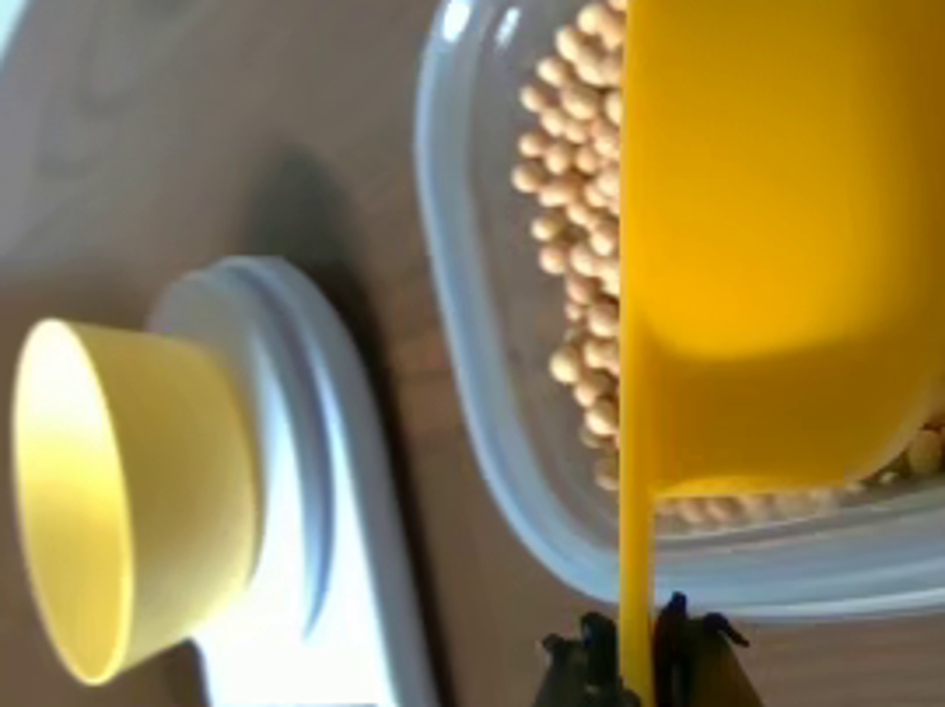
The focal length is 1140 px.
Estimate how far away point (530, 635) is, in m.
0.323
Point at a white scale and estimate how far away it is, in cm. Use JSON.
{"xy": [313, 645], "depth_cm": 37.7}
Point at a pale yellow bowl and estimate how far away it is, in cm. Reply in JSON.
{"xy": [134, 442], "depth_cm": 33.4}
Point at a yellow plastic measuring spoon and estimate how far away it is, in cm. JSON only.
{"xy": [796, 131], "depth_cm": 9.4}
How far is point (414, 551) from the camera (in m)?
0.367
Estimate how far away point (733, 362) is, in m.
0.095
